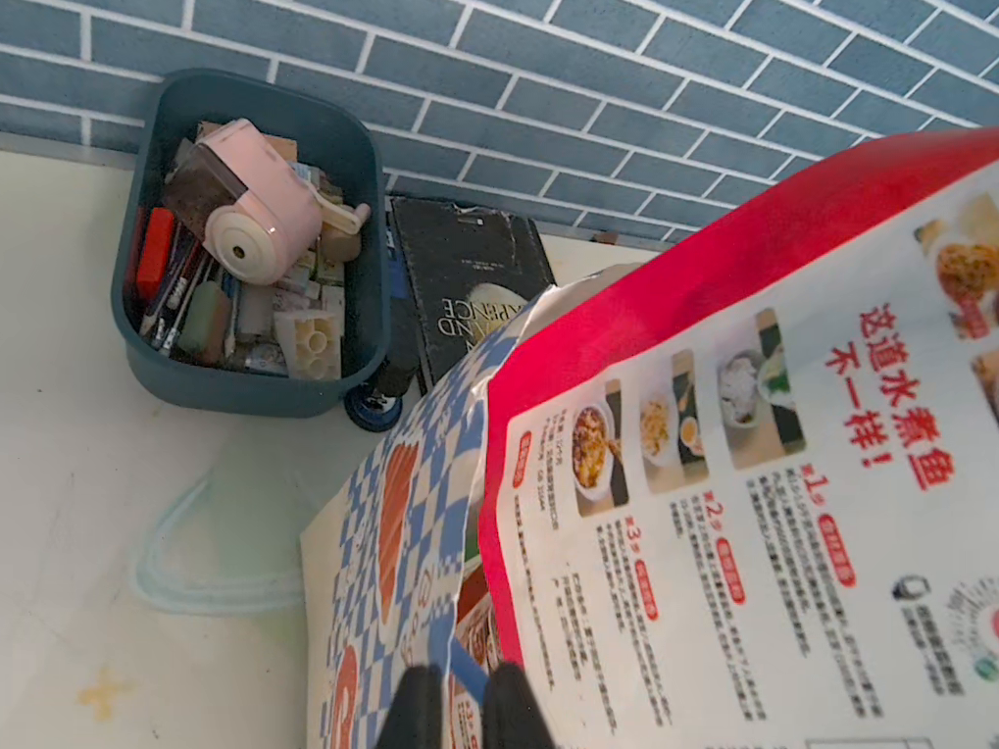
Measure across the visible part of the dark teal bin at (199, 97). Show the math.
True size ~ 24.0 cm
Opposite edges: (234, 412), (285, 89)
Size in pixels = sqrt((285 - 234)**2 + (412 - 89)**2) = 327 px
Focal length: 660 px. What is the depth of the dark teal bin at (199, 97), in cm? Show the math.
Distance = focal length * true size / size in pixels = 660 * 24.0 / 327 = 48.4 cm
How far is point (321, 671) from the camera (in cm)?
33.7
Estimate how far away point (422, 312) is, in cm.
50.2
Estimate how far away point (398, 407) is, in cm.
46.5
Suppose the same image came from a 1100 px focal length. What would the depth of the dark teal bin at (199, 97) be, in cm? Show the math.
Distance = focal length * true size / size in pixels = 1100 * 24.0 / 327 = 80.7 cm
